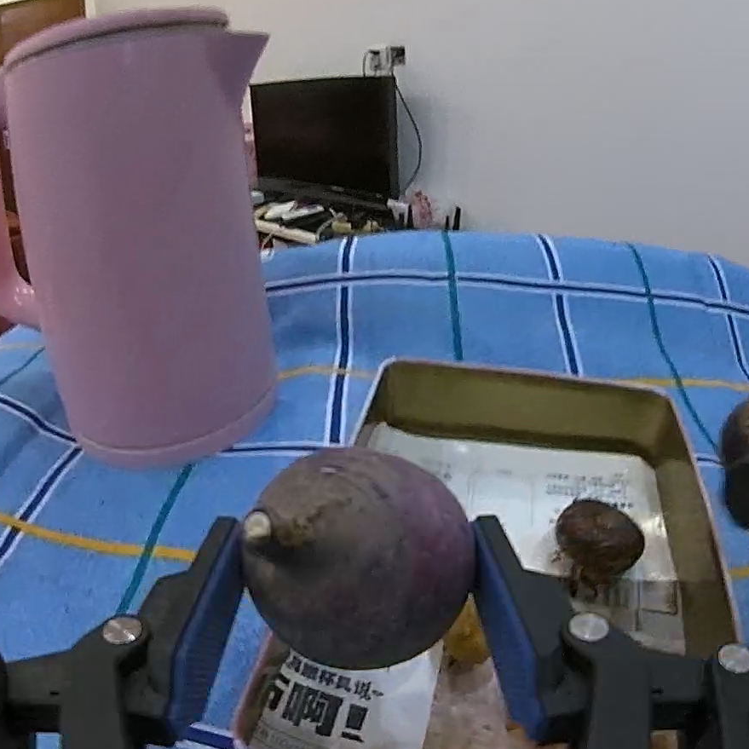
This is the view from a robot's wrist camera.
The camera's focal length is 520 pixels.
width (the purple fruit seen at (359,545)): 1.8 in.
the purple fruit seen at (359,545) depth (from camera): 3.6 in.
